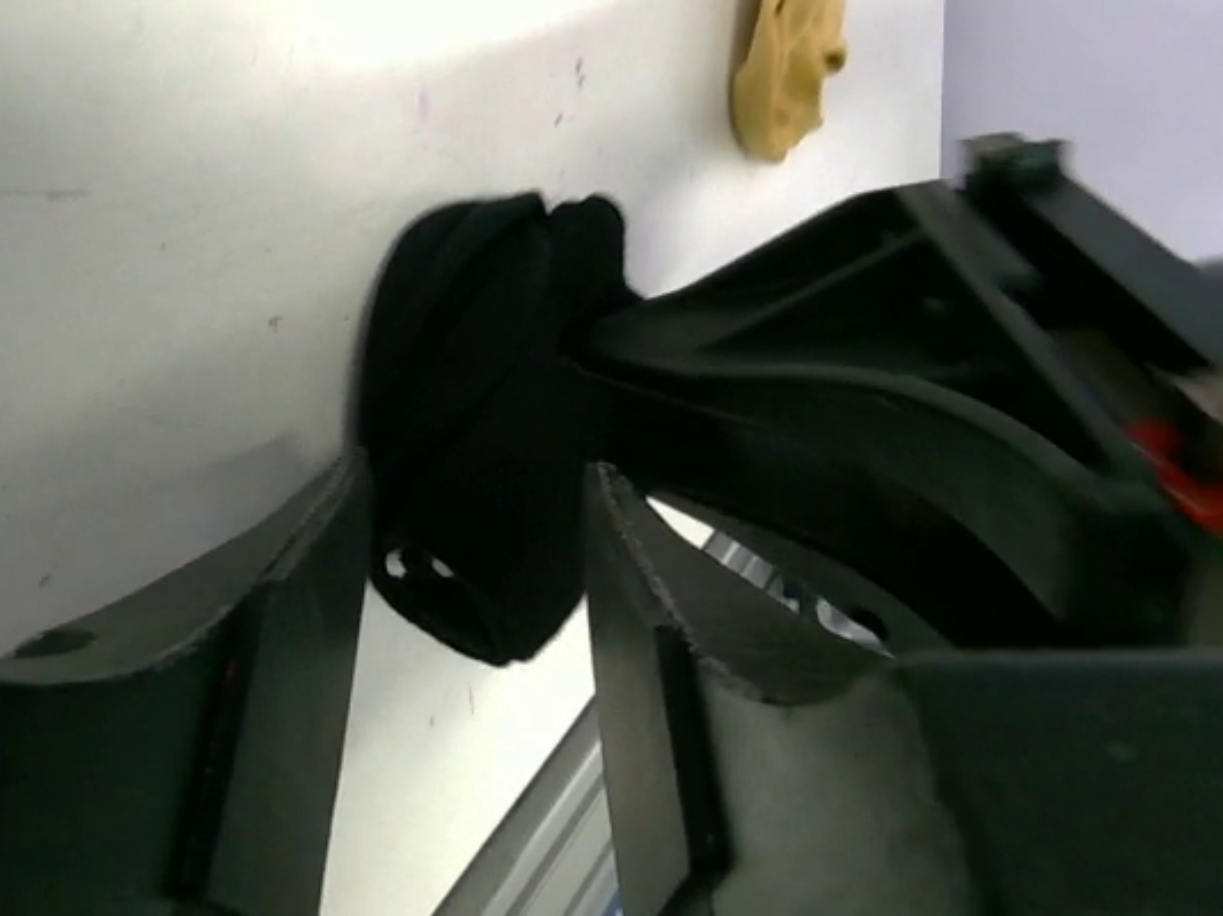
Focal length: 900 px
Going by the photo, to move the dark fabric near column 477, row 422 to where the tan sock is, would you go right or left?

Right.

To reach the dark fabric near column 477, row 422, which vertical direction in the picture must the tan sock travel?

Down.

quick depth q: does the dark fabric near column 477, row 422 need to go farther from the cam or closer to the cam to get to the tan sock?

Farther.

